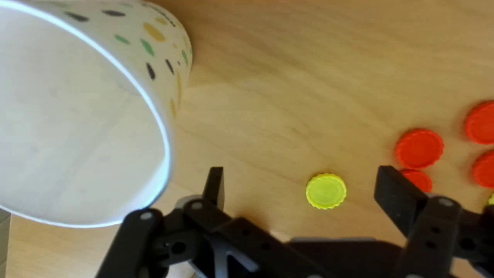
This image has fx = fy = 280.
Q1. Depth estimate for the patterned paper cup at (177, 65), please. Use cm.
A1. 13.8

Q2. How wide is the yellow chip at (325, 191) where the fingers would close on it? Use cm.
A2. 3.2

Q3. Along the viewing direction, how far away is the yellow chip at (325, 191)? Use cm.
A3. 22.6

